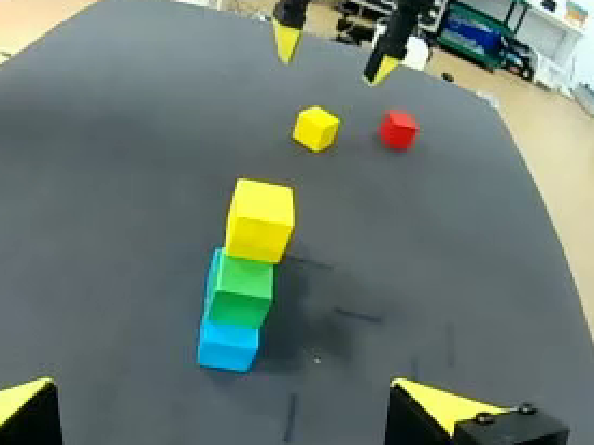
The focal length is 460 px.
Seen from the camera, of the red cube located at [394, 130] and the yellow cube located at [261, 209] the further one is the red cube.
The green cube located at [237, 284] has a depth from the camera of 233 mm.
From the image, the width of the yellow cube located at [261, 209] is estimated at 33 mm.
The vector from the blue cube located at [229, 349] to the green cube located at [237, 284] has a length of 40 mm.
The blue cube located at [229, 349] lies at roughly 245 mm from the camera.
